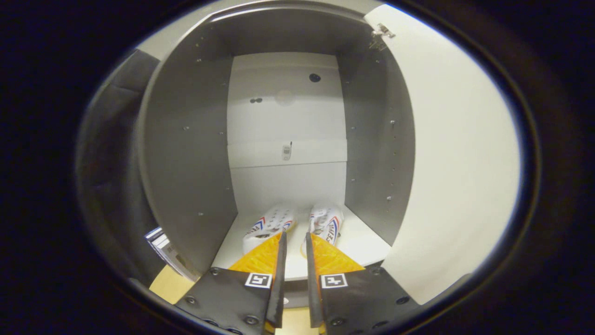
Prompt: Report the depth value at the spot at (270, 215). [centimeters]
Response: 33.8

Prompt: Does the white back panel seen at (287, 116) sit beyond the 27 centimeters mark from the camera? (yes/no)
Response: Yes

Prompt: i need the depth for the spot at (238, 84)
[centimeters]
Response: 34.2

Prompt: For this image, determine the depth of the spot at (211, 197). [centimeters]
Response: 26.1

